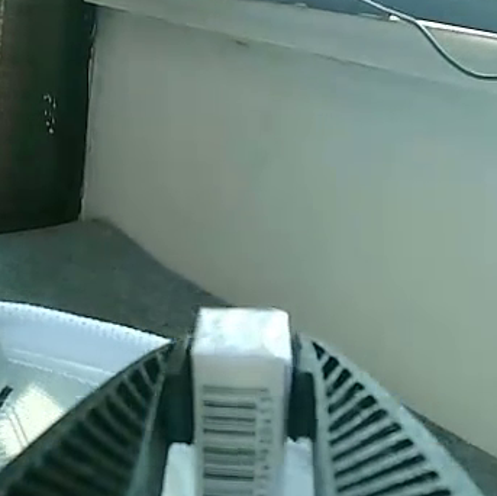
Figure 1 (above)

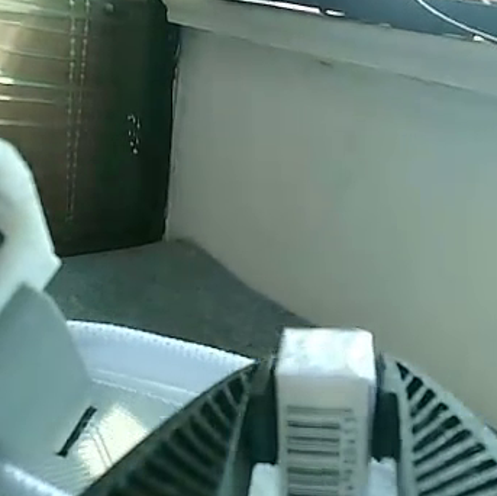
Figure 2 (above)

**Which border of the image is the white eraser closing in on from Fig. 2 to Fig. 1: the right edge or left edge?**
Left edge

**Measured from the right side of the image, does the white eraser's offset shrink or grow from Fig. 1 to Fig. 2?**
Shrink

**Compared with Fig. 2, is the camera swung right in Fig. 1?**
Yes

